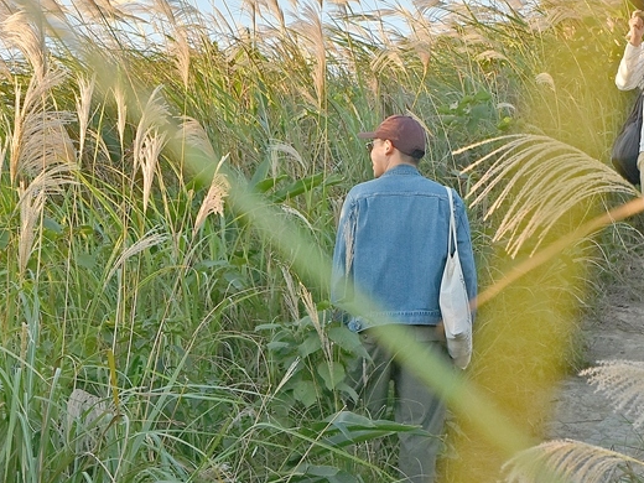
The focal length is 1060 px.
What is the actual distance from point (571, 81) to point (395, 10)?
1628mm

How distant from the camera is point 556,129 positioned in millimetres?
8220

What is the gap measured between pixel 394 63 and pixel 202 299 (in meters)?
3.47

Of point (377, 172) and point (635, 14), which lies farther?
point (635, 14)

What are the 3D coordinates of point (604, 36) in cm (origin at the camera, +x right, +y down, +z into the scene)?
(251, -182, 963)

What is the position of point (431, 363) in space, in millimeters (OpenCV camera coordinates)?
(487, 544, 4748)

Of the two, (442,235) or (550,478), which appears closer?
(550,478)

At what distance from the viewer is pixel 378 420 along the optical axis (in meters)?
4.61

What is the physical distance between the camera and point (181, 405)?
13.5 ft

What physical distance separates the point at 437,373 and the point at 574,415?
1.37 meters

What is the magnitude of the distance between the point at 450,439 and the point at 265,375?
46.7 inches

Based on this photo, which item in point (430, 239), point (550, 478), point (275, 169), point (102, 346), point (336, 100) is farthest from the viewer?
point (336, 100)

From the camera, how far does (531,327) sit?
6.18 m

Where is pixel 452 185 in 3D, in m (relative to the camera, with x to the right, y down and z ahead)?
(0.86, -0.37, 7.05)

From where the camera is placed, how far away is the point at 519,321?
243 inches

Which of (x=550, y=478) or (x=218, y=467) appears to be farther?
(x=218, y=467)

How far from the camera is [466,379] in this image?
219 inches

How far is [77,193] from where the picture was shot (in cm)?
473

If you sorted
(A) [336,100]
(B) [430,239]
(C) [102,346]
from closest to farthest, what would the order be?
(C) [102,346]
(B) [430,239]
(A) [336,100]

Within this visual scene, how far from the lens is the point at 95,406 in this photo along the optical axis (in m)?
3.19

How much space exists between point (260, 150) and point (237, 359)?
1.80 meters

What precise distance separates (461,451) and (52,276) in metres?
2.35

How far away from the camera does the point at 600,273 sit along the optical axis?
7.21 m
